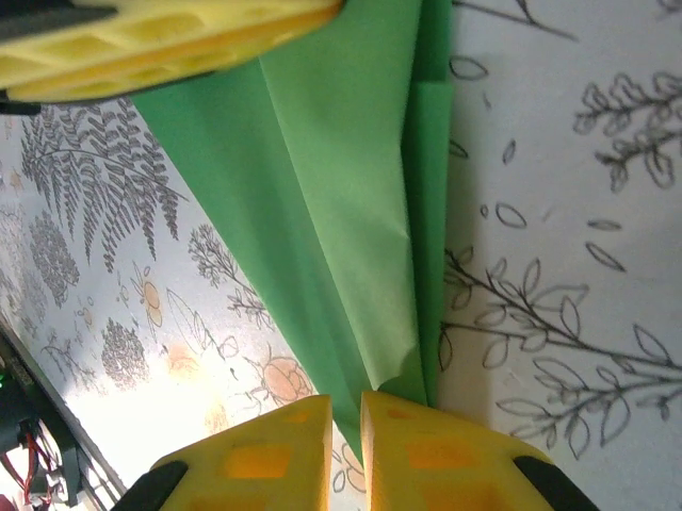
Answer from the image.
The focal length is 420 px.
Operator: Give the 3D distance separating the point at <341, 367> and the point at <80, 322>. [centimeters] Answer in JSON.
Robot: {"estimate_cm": 18.6}
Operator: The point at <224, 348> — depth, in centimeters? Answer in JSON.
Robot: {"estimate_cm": 12.9}
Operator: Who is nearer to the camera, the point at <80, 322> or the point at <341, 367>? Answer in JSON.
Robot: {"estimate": "point at <341, 367>"}
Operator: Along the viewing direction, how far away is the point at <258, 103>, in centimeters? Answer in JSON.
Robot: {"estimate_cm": 8.8}
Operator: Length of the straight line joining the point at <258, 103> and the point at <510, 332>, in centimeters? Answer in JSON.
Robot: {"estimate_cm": 6.7}
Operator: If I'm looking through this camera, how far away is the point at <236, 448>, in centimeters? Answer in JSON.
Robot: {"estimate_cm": 6.8}
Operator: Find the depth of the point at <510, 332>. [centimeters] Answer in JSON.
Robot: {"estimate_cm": 6.9}
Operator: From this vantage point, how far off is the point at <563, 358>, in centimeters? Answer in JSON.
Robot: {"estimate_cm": 6.4}
